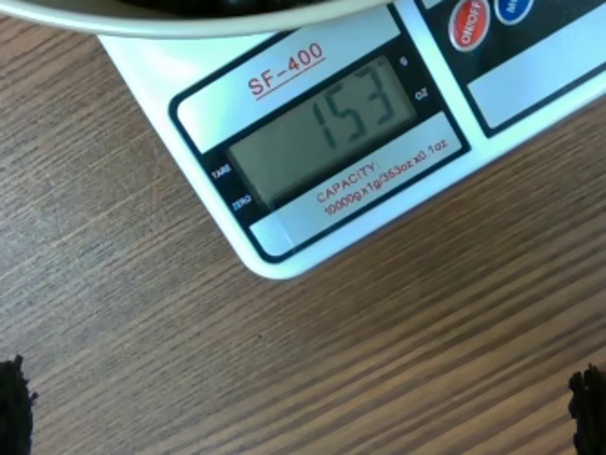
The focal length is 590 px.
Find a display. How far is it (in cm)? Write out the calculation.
Pixel: (309, 142)
Endpoints: (245, 180), (402, 85)
Apparent span = sqrt((402 - 245)^2 + (180 - 85)^2) = 184 px
Real span: about 5.1 cm
Depth = focal length * real span / apparent span = 590 * 5.1 / 184 = 16.4 cm
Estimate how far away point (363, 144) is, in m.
0.166
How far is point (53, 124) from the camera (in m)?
0.183
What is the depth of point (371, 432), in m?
0.195
